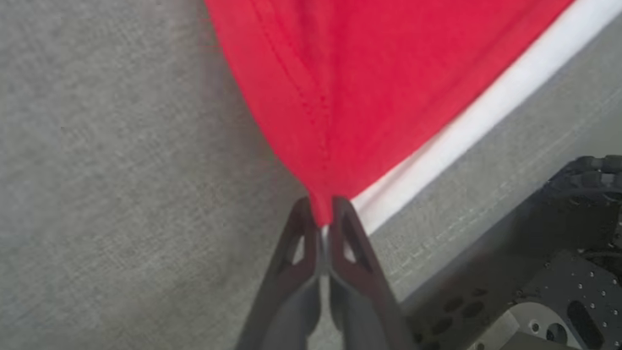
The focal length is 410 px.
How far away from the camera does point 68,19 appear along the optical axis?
0.12 meters

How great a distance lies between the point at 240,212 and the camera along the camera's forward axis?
135mm

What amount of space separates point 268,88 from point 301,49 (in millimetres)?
17

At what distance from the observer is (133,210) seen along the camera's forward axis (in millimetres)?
125

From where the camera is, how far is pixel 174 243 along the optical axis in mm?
128

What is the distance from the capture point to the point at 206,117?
134 millimetres

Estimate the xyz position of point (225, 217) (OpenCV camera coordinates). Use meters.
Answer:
(-0.027, 0.014, 0.133)

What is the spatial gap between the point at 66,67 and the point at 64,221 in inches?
1.75

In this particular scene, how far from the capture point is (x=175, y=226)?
128mm

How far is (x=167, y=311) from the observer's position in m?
0.13

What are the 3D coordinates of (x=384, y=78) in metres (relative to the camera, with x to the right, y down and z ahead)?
(0.026, -0.034, 0.142)

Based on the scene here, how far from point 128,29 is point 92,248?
66mm

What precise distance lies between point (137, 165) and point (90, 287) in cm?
3.8

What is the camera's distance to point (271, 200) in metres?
0.14

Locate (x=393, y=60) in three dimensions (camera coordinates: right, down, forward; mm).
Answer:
(29, -40, 143)

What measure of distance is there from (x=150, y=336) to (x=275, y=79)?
8.7cm

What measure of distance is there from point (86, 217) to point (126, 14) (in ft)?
0.20

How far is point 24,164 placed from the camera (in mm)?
117
